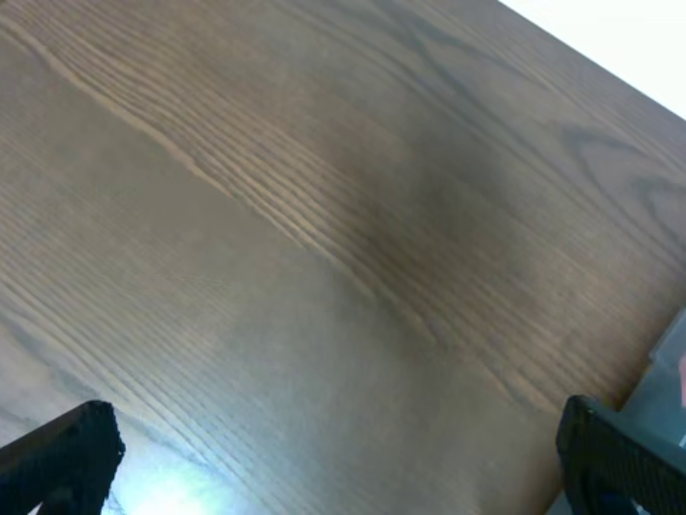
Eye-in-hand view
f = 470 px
Depth-wise, which is further back, the point at (x=593, y=315) or the point at (x=82, y=342)? Tell me briefly. -> Farther: the point at (x=593, y=315)
From the point at (x=86, y=122), how far is the point at (x=593, y=315)? Tell me briefly. -> Roughly 49.1 cm.
closest to cam between the point at (x=462, y=95) and the point at (x=430, y=312)? Tell me briefly. -> The nearer one is the point at (x=430, y=312).
How far back from the lens is the point at (x=509, y=163)? Tell me briefly. -> Somewhere near 45.4 cm.
How far off is the point at (x=86, y=122) from whoever took this picture? Tell me briefly. -> 41.1 cm from the camera.
Estimate how far from the lens the point at (x=350, y=221) is. Tell me briefly. -> Roughly 41.7 cm from the viewpoint.
Not the pixel distance, the real one: how far is the point at (x=430, y=312) from the point at (x=82, y=342)? Tell me briefly. -> About 28.8 cm, straight-line.
